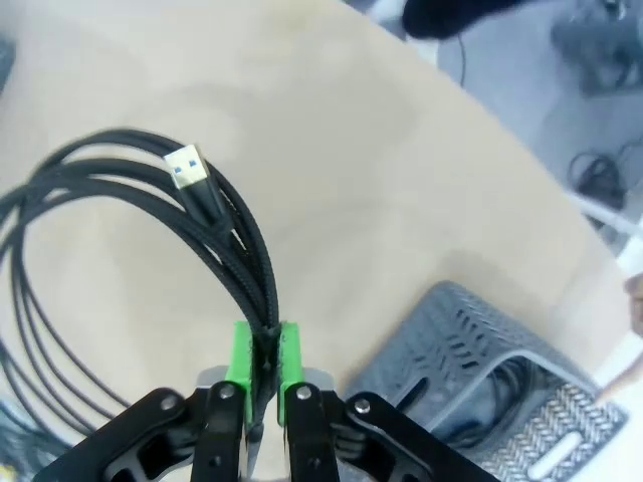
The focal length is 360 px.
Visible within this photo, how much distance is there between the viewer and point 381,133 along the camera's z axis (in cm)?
27.1

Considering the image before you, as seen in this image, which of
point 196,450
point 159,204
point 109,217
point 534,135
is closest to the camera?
point 196,450

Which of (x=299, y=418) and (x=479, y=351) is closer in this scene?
(x=299, y=418)

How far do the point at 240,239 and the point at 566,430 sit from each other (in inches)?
18.83

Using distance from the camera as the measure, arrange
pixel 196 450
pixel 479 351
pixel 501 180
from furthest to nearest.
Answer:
1. pixel 501 180
2. pixel 479 351
3. pixel 196 450

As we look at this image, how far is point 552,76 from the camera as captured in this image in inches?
41.57

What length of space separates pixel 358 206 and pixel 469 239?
11.0 centimetres

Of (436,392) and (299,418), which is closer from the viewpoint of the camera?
(299,418)

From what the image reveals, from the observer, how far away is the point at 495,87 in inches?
41.98

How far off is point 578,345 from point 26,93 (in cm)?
67.3

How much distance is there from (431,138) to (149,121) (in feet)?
0.732

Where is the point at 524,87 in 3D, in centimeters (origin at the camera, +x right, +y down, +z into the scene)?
(72.1, -57.8, 107.1)

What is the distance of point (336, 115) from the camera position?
26.3 centimetres

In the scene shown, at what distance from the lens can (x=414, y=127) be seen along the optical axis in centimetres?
27.1

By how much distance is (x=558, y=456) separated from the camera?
34.8 cm

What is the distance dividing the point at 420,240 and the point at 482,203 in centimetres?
6.7

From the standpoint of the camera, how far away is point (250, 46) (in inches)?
9.34

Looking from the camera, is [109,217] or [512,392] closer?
[109,217]

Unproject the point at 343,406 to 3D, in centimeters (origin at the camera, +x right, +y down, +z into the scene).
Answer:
(0.6, 4.4, 9.8)

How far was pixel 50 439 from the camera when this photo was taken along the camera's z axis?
37.7cm

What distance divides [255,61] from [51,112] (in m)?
0.181

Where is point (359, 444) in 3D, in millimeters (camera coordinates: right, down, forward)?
(10, 54, 93)

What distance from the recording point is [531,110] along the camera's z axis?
3.615 ft
